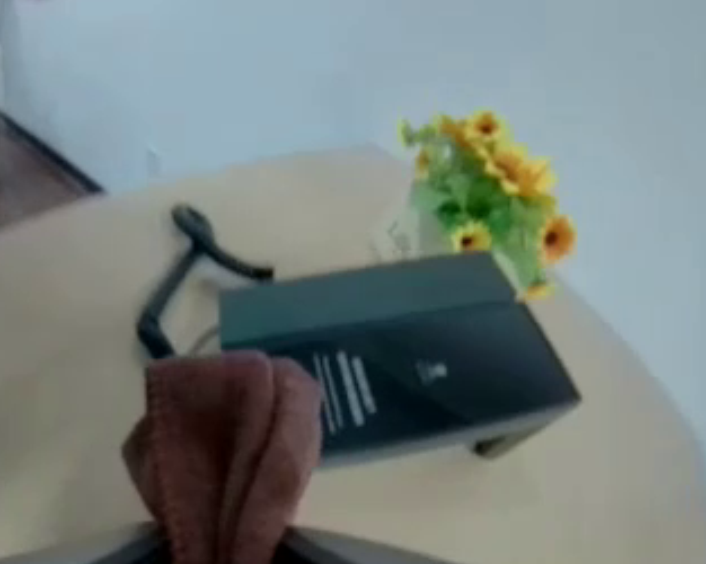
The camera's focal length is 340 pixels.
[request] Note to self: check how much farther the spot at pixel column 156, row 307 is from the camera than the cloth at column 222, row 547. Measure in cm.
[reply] 12.6
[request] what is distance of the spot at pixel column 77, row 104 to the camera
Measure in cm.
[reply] 123.4
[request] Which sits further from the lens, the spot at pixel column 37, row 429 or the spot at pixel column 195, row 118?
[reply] spot at pixel column 195, row 118
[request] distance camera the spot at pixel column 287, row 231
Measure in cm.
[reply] 34.3
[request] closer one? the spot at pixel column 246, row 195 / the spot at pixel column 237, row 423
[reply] spot at pixel column 237, row 423
